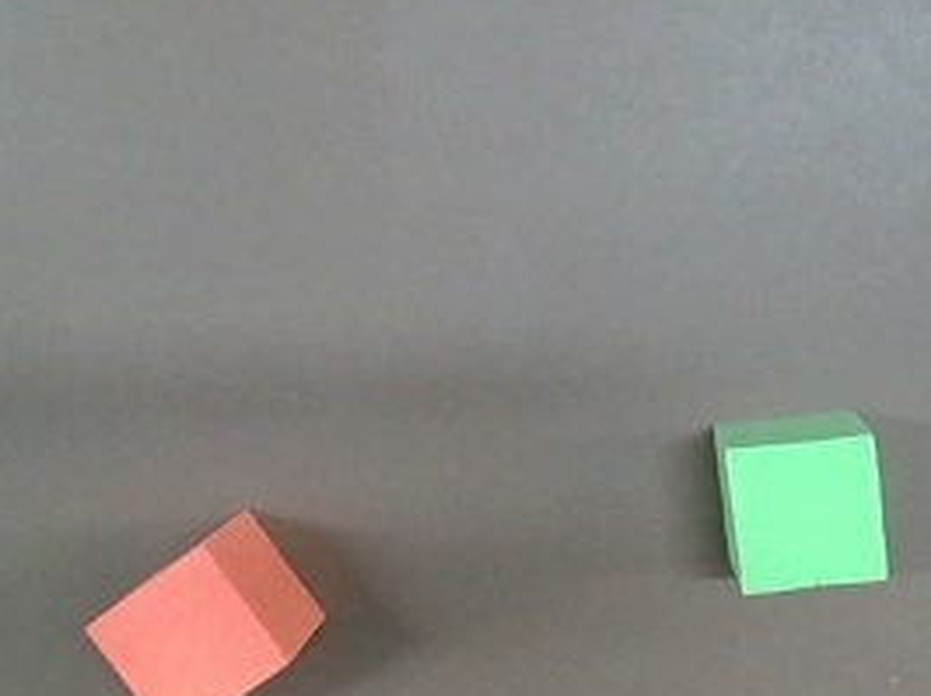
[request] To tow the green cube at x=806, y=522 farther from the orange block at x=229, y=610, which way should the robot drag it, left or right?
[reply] right
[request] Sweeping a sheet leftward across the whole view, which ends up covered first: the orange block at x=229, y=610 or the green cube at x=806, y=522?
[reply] the green cube
